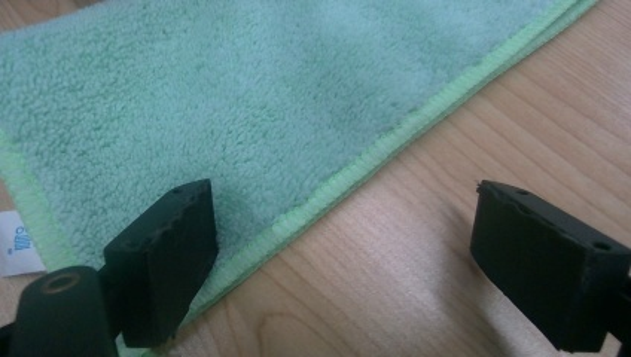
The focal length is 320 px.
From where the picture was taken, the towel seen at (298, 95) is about 10.9cm away.
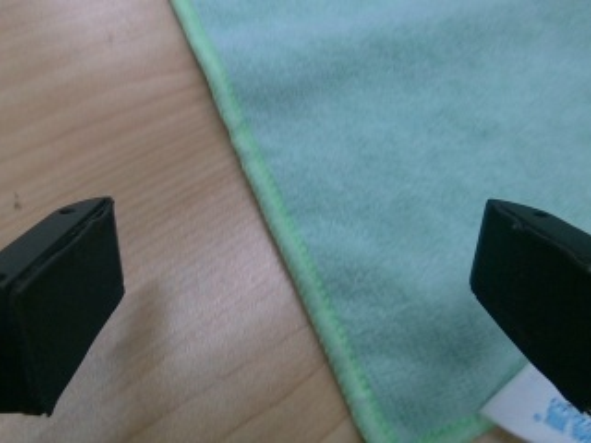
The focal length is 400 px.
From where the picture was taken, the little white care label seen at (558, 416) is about 11.4cm away.
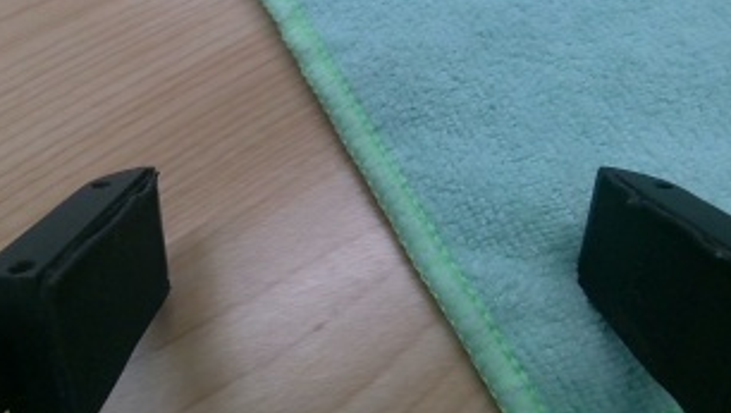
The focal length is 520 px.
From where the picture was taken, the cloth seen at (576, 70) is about 11.7cm away.
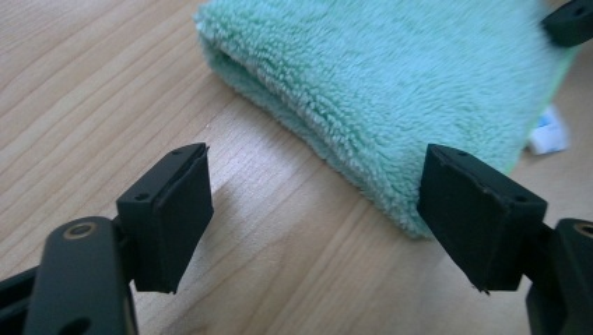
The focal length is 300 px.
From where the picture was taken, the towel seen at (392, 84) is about 11.5cm away.
